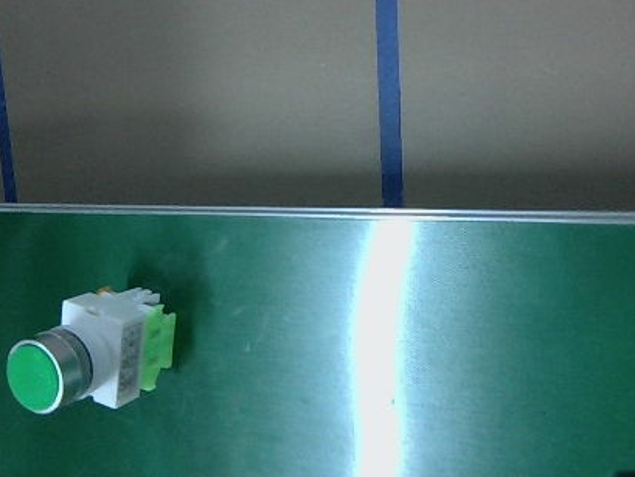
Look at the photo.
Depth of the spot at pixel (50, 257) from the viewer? It's about 32.7 centimeters away.
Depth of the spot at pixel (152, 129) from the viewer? It's about 37.5 centimeters away.
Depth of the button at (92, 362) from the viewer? It's about 27.5 centimeters away.
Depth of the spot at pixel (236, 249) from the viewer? It's about 28.9 centimeters away.
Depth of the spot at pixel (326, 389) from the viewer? It's about 28.5 centimeters away.
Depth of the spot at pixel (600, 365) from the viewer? It's about 23.6 centimeters away.
